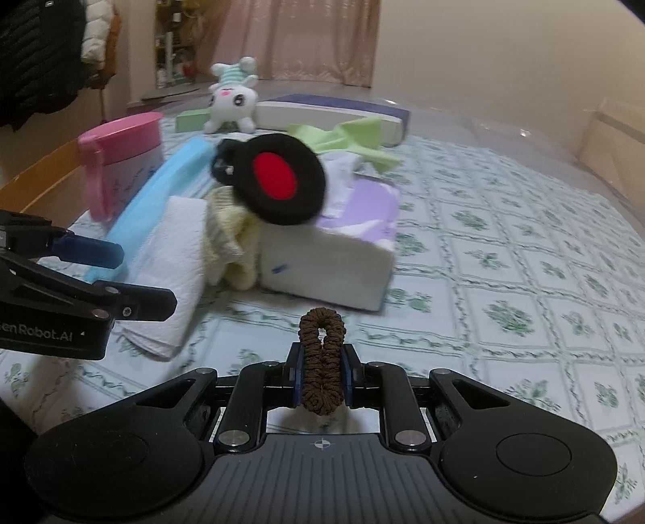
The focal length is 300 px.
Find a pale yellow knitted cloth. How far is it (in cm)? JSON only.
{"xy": [230, 242], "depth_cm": 17.9}
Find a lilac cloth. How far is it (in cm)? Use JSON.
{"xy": [375, 206], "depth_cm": 22.5}
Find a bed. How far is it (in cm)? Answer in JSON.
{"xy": [504, 250], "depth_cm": 31.9}
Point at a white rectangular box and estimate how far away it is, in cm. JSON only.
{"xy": [323, 266], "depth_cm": 21.2}
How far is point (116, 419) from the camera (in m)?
0.057
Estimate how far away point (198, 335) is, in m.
0.203
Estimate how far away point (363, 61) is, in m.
1.662
